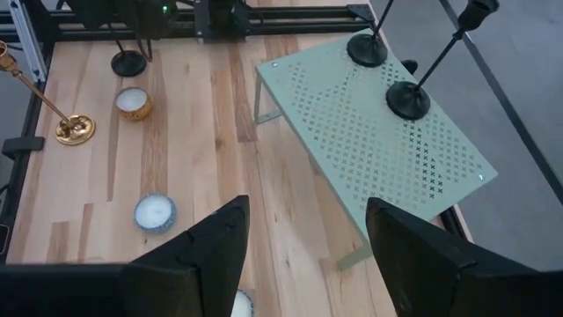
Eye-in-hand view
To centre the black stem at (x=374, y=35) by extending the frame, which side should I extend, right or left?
right
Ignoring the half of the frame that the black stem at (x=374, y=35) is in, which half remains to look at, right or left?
left
